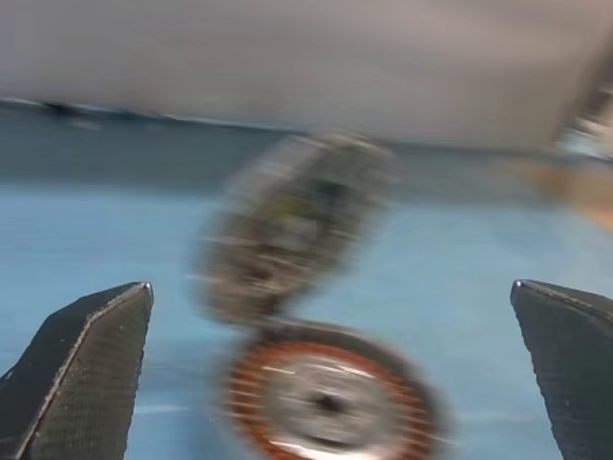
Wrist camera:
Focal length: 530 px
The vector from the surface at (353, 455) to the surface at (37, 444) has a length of 13 centimetres.
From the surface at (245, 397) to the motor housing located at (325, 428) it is 3 centimetres.
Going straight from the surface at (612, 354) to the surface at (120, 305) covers 7 centimetres.
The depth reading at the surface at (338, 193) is 20 centimetres.
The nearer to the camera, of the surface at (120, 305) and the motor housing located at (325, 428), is the surface at (120, 305).
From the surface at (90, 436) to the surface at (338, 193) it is 14 centimetres.
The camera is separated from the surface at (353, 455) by 17 centimetres.
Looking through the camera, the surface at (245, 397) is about 18 centimetres away.
